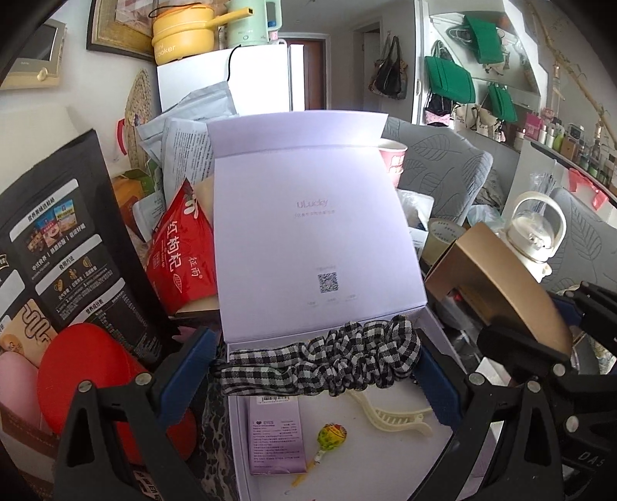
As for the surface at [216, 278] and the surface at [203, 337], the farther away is the surface at [216, 278].
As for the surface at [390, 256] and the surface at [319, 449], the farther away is the surface at [390, 256].
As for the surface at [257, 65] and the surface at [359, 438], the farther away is the surface at [257, 65].
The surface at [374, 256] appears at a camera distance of 252 mm.
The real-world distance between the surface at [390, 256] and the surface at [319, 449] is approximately 219 mm.
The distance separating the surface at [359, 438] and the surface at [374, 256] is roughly 197 mm.
